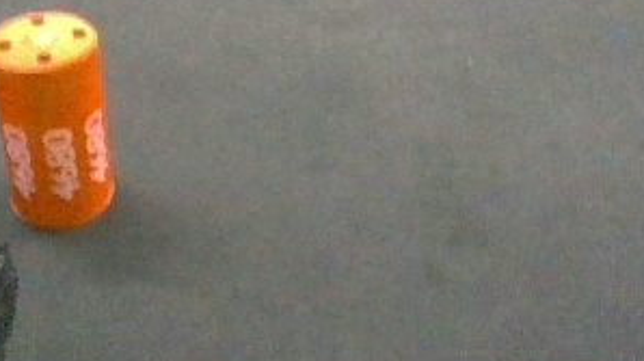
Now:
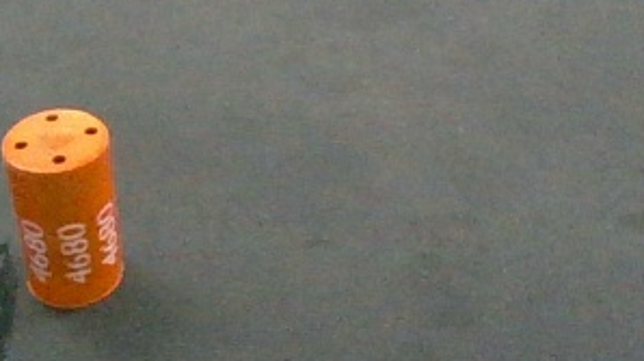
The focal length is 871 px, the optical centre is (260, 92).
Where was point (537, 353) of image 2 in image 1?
[554, 271]
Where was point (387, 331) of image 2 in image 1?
[395, 250]
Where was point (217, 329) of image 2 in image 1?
[213, 247]
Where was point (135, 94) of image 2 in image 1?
[128, 28]
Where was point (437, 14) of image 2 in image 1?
out of view
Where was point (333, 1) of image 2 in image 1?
out of view
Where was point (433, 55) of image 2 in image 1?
out of view
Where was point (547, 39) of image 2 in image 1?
out of view
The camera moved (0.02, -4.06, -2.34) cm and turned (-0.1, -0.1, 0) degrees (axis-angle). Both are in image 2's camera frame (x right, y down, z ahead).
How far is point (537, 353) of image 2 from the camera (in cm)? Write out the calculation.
Match in image 1: (554, 271)
Lens distortion: small
Without the rotation = (554, 271) rotated by (0.1, 0.1, 0) degrees = (556, 270)
Disparity in y = 270 − 353 = -83 px
Pixels from centre = 270 − 92 = 178 px
Depth = (focal length × move down − pixels from centre × move ahead) / disparity = (871 × (-4.06) − 178 × (-2.34)) / (-83) = (-3536.26 − (-416.52)) / (-83) = -3119.74 / (-83) = 37.6 cm
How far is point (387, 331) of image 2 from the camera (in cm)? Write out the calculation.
Match in image 1: (395, 250)
Lens distortion: small
Without the rotation = (395, 250) rotated by (0.1, 0.1, 0) degrees = (397, 248)
Disparity in y = 248 − 331 = -83 px
Pixels from centre = 248 − 92 = 156 px
Depth = (focal length × move down − pixels from centre × move ahead) / disparity = (871 × (-4.06) − 156 × (-2.34)) / (-83) = (-3536.26 − (-365.04)) / (-83) = -3171.22 / (-83) = 38.2 cm
